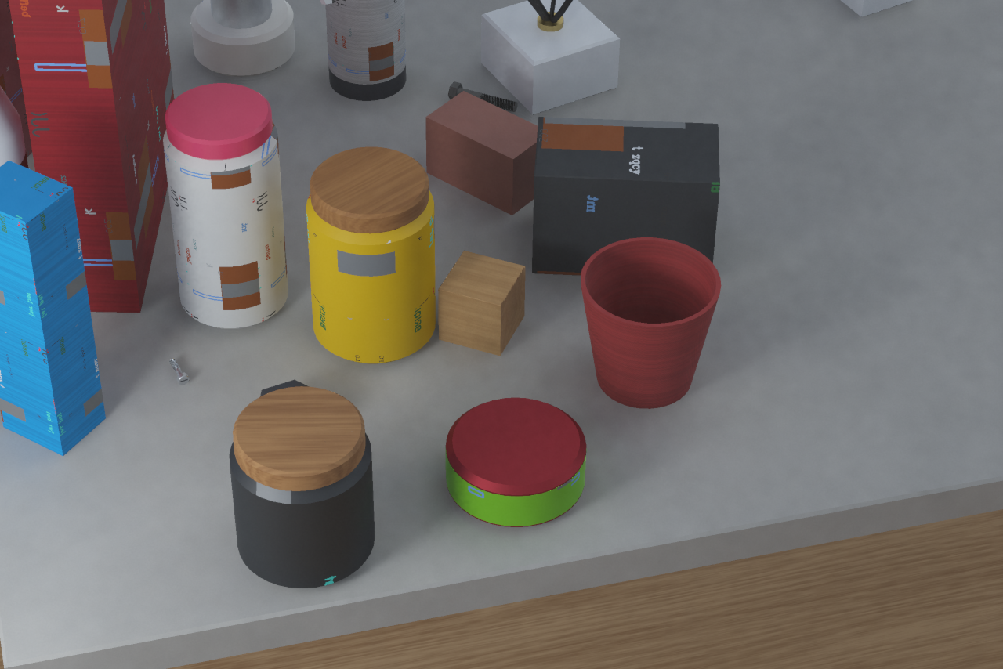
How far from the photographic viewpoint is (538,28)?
66.17 inches

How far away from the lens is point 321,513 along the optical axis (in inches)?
50.05

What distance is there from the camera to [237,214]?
142.3cm

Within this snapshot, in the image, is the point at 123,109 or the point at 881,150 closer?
the point at 123,109

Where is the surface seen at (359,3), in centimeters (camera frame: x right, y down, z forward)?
(-10.3, -23.9, 163.4)

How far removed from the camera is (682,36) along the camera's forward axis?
176.0cm

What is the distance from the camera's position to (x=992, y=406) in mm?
1441

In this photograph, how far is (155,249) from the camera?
1553 millimetres

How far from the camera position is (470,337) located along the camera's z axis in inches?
57.94

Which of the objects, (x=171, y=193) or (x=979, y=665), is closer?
(x=171, y=193)

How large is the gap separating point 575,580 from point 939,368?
0.295 m

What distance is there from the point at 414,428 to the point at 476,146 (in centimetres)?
24.6

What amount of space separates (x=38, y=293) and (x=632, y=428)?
0.377m

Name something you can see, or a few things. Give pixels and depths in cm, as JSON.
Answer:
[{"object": "bolt", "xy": [181, 375], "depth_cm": 144.4}, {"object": "block", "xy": [483, 151], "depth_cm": 157.0}]

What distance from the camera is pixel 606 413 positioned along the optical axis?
143.2cm

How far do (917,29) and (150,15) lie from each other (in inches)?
24.29

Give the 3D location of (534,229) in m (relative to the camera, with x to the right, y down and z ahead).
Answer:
(0.022, -0.070, 1.511)

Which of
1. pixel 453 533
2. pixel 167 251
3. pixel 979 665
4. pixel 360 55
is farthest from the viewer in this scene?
pixel 979 665
